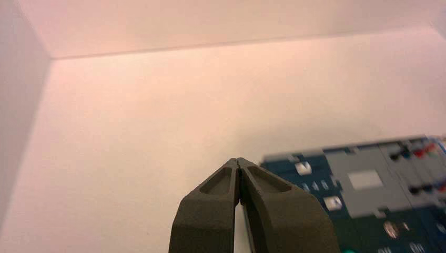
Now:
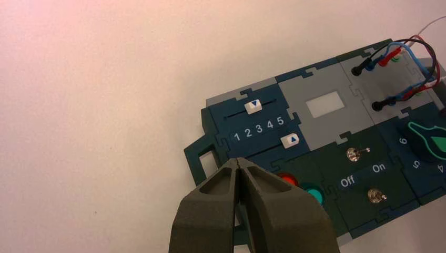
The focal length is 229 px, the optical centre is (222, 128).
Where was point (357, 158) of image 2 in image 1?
[395, 235]
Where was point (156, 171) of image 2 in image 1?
hidden
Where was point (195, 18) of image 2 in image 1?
[257, 92]
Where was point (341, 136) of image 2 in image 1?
[379, 210]
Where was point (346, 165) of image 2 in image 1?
[384, 237]
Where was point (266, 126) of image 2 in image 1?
[311, 185]
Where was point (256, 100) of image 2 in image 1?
[306, 163]
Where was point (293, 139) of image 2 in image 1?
[335, 201]
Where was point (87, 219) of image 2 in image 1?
[138, 237]
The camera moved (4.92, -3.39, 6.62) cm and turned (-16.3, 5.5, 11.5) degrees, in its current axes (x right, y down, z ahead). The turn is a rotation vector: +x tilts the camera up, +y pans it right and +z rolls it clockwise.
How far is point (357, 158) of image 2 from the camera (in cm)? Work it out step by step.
Same point in image 1: (395, 235)
Lens distortion: small
Without the rotation = (395, 235) rotated by (16.3, -5.5, -11.5) degrees = (363, 130)
Parallax in y = 130 - 158 = -28 px
Pixels from centre = 130 - 128 = 2 px
Depth = (focal length * move down - pixels from centre * move ahead) / parallax = (229 * (-3.39) - 2 * 6.62) / (-28) = (-776.31 - 13.24) / (-28) = -789.55 / (-28) = 28.2 cm
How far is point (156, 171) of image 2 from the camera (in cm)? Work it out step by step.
Same point in image 1: hidden, so can't triangulate
Depth by eye ≈ 34.4 cm
